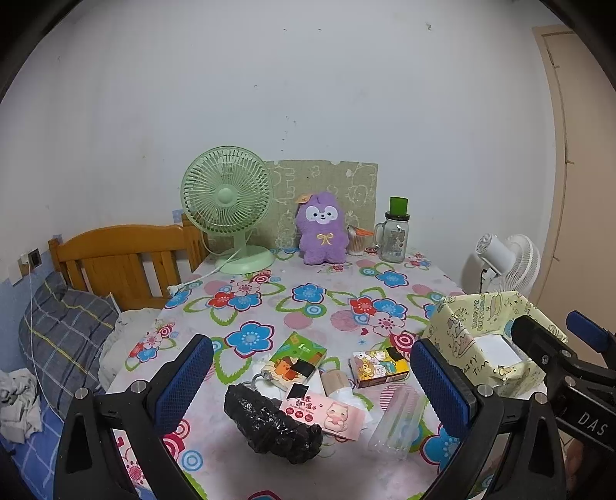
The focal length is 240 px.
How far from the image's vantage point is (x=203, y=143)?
615 mm

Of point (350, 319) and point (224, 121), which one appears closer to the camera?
point (350, 319)

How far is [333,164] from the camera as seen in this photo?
683 mm

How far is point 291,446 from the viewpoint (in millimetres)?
176

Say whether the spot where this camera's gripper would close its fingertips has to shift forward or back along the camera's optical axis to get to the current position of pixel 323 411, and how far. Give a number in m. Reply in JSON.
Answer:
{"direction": "forward", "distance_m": 0.092}

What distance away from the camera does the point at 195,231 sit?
0.69 meters

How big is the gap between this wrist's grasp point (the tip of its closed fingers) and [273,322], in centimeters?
31.0

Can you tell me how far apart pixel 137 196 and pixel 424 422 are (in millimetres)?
981

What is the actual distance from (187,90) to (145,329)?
0.74 metres

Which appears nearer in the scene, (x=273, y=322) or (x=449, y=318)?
(x=449, y=318)

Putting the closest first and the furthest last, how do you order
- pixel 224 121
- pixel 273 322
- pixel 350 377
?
pixel 350 377, pixel 273 322, pixel 224 121

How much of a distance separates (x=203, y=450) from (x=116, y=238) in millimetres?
844

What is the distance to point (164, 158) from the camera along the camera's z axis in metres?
0.61

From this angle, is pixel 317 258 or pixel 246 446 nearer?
pixel 246 446

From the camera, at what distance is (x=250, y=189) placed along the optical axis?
1.631 feet

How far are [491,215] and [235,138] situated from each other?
3.342ft

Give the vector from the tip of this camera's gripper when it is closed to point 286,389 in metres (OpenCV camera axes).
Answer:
(-0.028, 0.108, 0.124)

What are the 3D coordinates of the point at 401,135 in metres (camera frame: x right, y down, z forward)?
(0.298, -0.439, 0.647)

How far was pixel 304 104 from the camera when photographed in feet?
1.96

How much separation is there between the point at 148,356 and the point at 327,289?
1.314 feet

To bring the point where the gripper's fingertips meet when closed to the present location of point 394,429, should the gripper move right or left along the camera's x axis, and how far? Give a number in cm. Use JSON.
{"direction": "right", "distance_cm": 9.4}

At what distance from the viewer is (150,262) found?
747 mm

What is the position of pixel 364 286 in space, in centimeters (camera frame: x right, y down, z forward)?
(12.6, 4.1, 54.5)

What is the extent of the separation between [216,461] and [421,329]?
0.39 metres

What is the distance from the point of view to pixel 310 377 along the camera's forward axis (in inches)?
10.71

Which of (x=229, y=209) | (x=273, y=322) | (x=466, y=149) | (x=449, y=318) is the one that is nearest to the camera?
(x=449, y=318)

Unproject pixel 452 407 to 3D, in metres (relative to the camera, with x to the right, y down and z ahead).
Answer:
(0.051, 0.049, 0.062)
